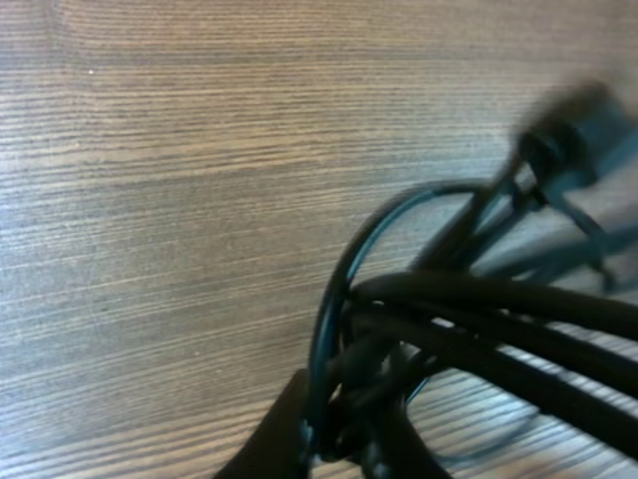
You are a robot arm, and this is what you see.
> What's the camera's distance to point (553, 426)? Measure in mm. Digits only.
308
> What's the camera's distance to point (186, 85)? Measure in mm. Digits only.
210
> What's the camera's distance to point (124, 369)? Measure in mm. Digits only.
215
> What's the camera's distance to point (266, 156)? Measure in mm. Digits only.
225
> What's the camera's distance to point (576, 280)? Measure in mm. Digits only.
305
> What's the camera's distance to point (137, 236)? Measure in mm. Digits only.
210
> Kindly provide the distance between point (266, 156) and point (186, 85). Measure in mm. Digits only.
50
